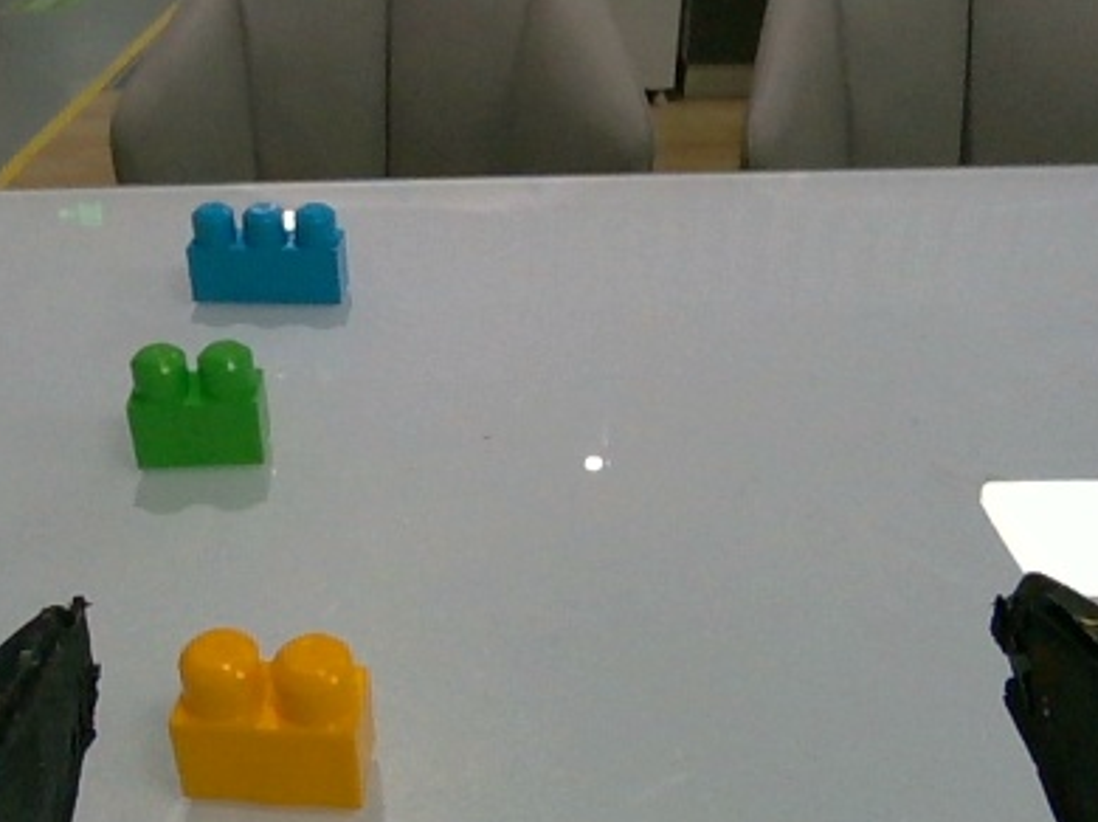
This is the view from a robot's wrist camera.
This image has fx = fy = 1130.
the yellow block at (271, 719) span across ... 7 centimetres
